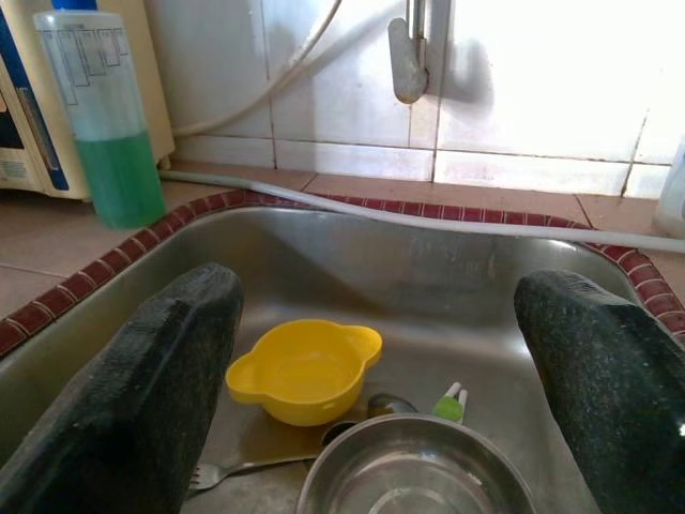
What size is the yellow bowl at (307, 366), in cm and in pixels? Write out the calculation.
True size ≈ 10.9 cm
Edge pixels: (256, 343), (361, 390)
Apparent size = √((361 − 256)² + (390 − 343)²) = 115 px
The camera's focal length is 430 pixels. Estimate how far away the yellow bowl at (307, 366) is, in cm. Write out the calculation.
Distance from the camera = focal length × true size ÷ apparent size = 430 × 10.9 ÷ 115 = 40.8 cm
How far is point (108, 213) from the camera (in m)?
0.386
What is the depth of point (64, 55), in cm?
31.7
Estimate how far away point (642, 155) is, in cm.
42.4
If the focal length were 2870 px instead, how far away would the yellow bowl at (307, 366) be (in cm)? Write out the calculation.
Distance from the camera = focal length × true size ÷ apparent size = 2870 × 10.9 ÷ 115 = 272.0 cm
